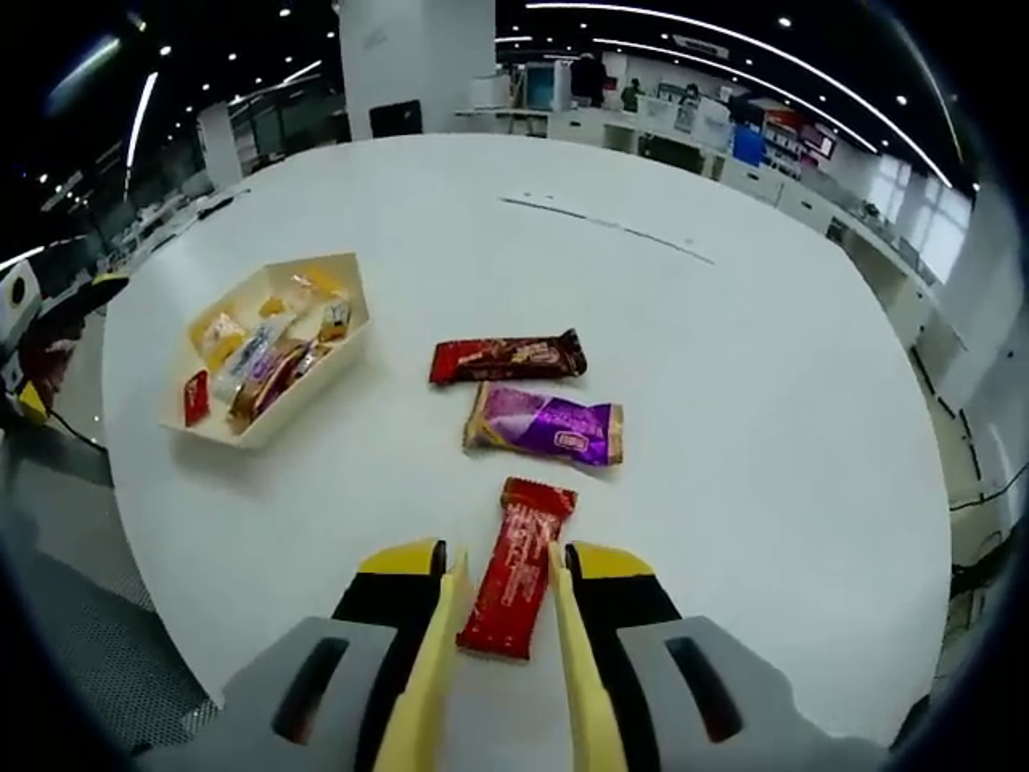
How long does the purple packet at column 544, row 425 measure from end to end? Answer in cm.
8.4cm.
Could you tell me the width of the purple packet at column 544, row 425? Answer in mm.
34mm.
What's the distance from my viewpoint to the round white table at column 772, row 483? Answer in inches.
6.4in.
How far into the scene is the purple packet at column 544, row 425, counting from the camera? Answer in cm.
17.8cm.
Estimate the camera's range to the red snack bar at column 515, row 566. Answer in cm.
13.4cm.
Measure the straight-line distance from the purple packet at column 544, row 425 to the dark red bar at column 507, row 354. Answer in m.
0.057m.
